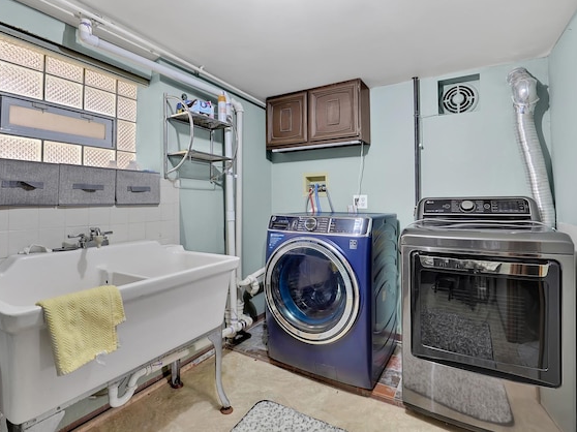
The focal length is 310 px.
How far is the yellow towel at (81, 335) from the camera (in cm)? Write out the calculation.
Opposite edges: (49, 336), (124, 313)
True span ≈ 25.8 cm
Apparent span = √((124 - 49)² + (336 - 313)²) = 78 px
Distance from the camera = focal length · true span / apparent span = 310 · 25.8 / 78 = 102.5 cm
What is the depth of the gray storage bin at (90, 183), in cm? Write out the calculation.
Opposite edges: (58, 185), (115, 185)
True span ≈ 30.1 cm
Apparent span = 115 - 58 = 57 px
Distance from the camera = focal length · true span / apparent span = 310 · 30.1 / 57 = 163.7 cm
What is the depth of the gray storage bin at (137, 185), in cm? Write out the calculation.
Opposite edges: (115, 187), (160, 187)
True span ≈ 27.6 cm
Apparent span = 160 - 115 = 45 px
Distance from the camera = focal length · true span / apparent span = 310 · 27.6 / 45 = 190.1 cm
